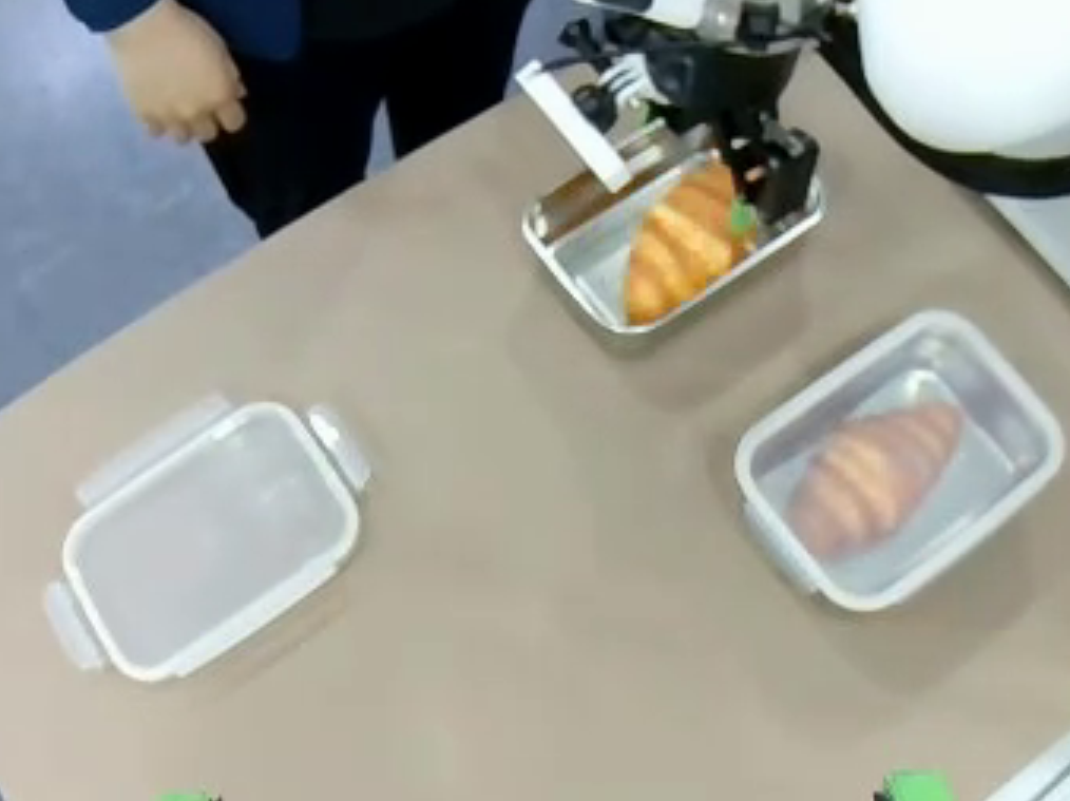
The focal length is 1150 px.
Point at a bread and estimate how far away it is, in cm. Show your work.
Location: (679, 245)
Edges: (645, 212), (717, 283)
Apparent span = sqrt((717 - 645)**2 + (283 - 212)**2) = 101 px
True span ~ 6.5 cm
Distance = focal length * true span / apparent span = 1150 * 6.5 / 101 = 74.0 cm
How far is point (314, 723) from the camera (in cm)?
68.7
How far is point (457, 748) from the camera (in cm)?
67.9
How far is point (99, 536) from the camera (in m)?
0.73
